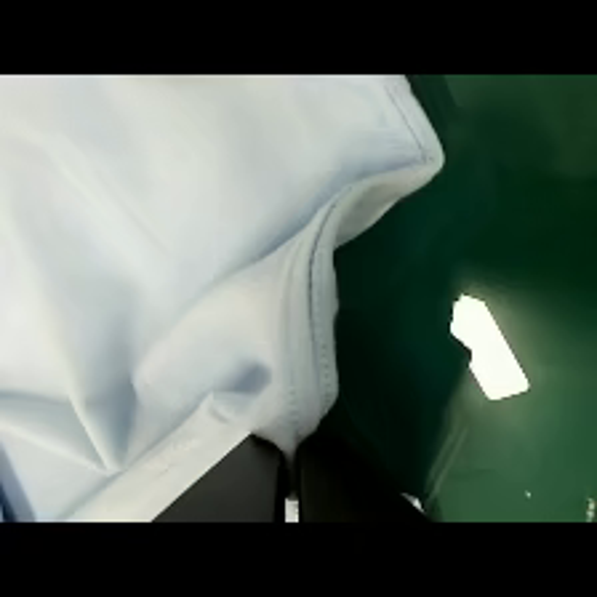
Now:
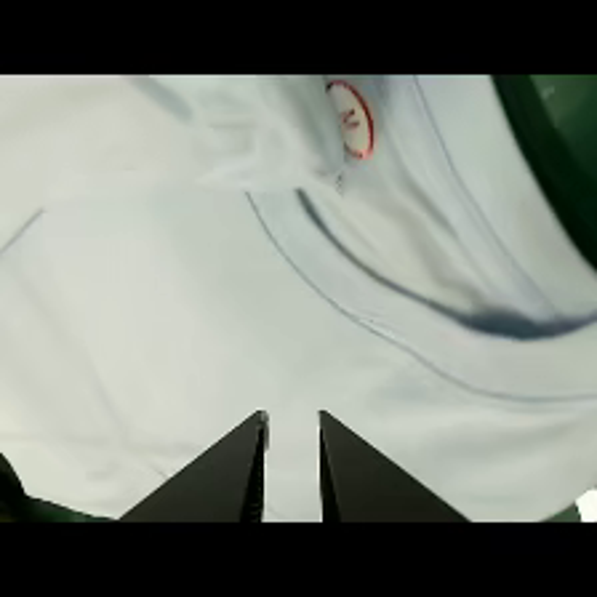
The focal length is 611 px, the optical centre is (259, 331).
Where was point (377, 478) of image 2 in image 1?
on the gripper
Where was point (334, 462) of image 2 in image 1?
on the gripper
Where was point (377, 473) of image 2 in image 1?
on the gripper
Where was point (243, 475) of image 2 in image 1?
on the gripper
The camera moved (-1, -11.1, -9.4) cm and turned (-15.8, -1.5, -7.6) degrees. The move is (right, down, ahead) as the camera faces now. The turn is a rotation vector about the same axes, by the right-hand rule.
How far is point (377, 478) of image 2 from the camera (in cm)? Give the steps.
Same point in image 1: it moves with the camera, so can't triangulate
Estimated depth: about 12.1 cm
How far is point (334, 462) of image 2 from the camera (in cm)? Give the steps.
Same point in image 1: it moves with the camera, so can't triangulate
Estimated depth: about 13.3 cm
